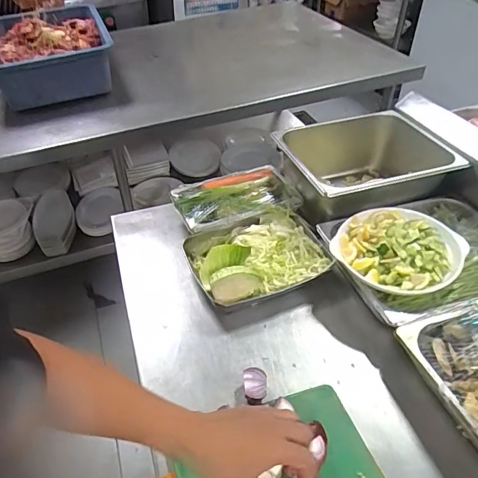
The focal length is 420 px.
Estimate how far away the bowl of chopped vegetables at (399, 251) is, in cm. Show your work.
Endpoints: (329, 251), (470, 251)
Real span ~ 25.0 cm
Span in the image = 470 - 329 = 141 px
Depth = focal length * real span / span in the image = 420 * 25.0 / 141 = 74.5 cm
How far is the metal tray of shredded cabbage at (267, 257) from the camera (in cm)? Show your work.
Endpoints: (194, 278), (318, 240)
Real span ~ 25.2 cm
Span in the image = sqrt((318 - 194)**2 + (278 - 240)**2) = 130 px
Depth = focal length * real span / span in the image = 420 * 25.2 / 130 = 81.4 cm
